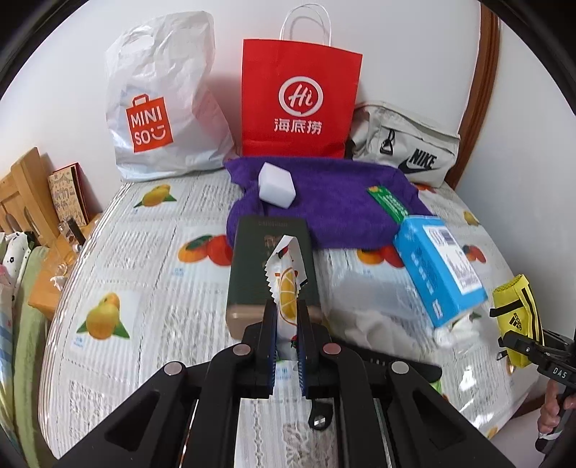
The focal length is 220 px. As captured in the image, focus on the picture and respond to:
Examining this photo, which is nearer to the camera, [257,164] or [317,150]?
[257,164]

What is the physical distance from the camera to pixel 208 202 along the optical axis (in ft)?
1.140

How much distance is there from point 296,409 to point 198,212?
0.300m

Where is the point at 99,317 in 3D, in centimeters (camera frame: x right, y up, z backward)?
(-22.5, -8.2, -19.0)

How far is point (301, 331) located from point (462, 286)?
24.4cm

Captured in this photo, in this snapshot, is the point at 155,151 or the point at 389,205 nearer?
the point at 155,151

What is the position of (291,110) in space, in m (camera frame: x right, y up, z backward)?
(0.013, 0.272, -0.371)

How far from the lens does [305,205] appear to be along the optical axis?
0.355 meters

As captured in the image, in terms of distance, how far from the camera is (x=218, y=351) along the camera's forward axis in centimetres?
19.7

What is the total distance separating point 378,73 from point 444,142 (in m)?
0.253

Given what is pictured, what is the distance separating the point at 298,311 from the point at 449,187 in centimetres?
72.9

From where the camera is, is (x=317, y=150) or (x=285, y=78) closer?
(x=285, y=78)

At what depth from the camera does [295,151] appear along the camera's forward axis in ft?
1.438

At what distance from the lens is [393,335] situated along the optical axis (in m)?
0.196

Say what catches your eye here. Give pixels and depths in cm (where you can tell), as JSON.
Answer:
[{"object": "wooden shelf", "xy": [25, 191]}, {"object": "blue tissue pack", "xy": [439, 266], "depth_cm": 22.7}, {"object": "fruit-print bedcover", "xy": [144, 270], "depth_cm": 24.6}, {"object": "red paper bag", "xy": [299, 97], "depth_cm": 35.0}, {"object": "beige Nike pouch", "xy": [407, 144], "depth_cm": 41.6}, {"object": "green packet", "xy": [391, 203], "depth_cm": 38.1}]

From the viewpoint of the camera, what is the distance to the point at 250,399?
0.549 ft

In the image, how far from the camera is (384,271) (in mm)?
287

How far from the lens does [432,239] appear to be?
0.255m
